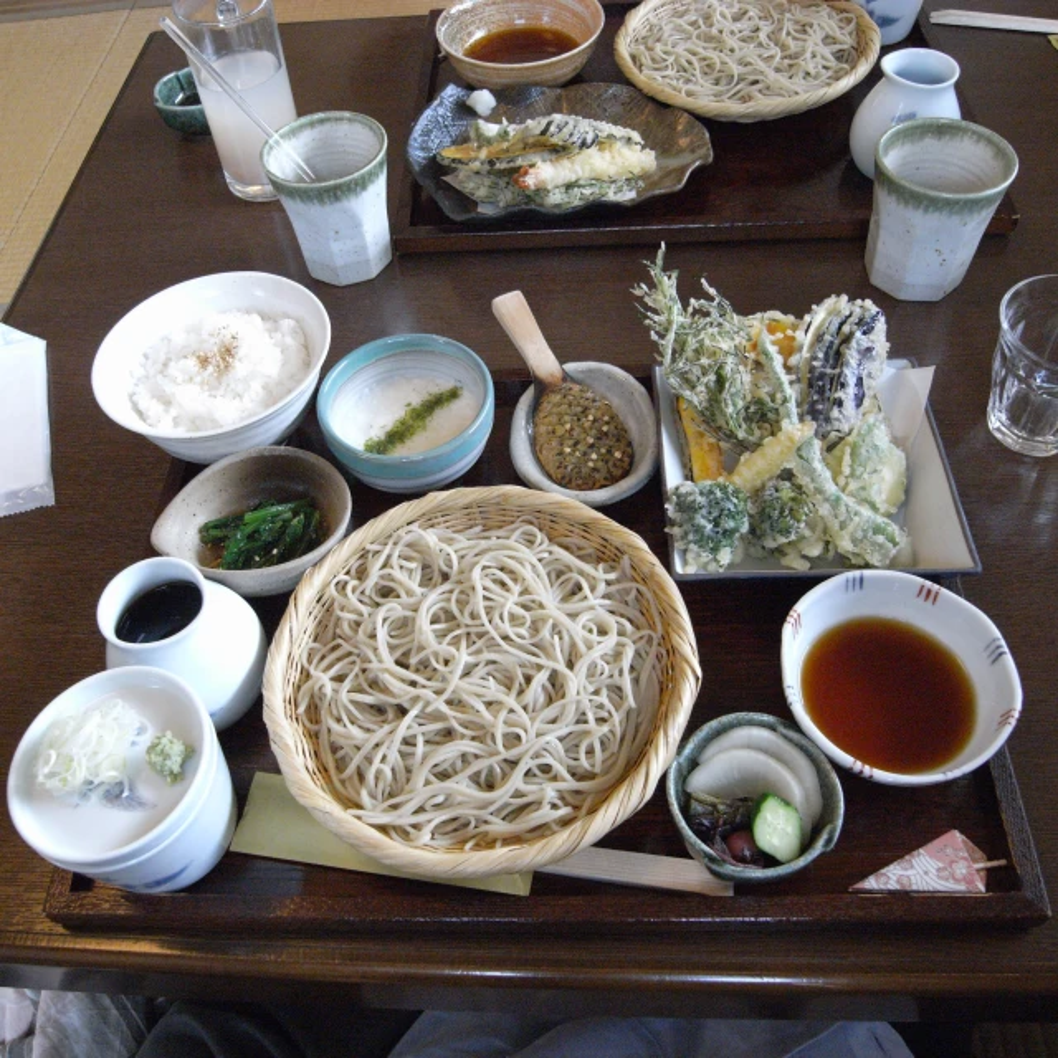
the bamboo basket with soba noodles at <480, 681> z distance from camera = 27.6 inches
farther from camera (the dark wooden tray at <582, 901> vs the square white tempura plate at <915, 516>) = the square white tempura plate
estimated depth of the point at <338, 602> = 28.4 inches
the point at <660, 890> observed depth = 25.4 inches
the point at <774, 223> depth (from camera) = 36.1 inches
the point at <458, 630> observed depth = 28.3 inches
